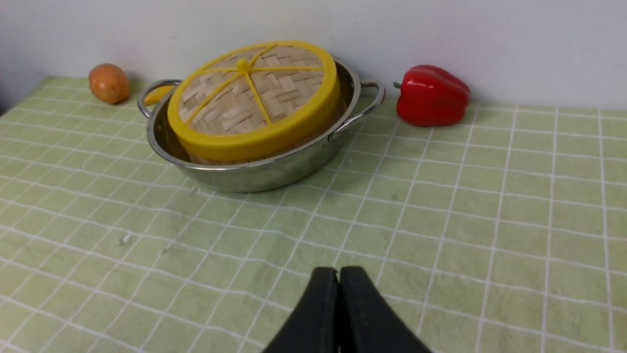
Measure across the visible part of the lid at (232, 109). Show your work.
True size ≈ 21.1 cm
Edges: (173, 131), (336, 72)
Size in the image = sqrt((336 - 173)^2 + (131 - 72)^2) = 173 px
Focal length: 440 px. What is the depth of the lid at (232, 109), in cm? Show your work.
Distance from the camera = focal length * true size / size in the image = 440 * 21.1 / 173 = 53.7 cm
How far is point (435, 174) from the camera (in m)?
0.53
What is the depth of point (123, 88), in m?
0.78
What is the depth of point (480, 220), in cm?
46.1
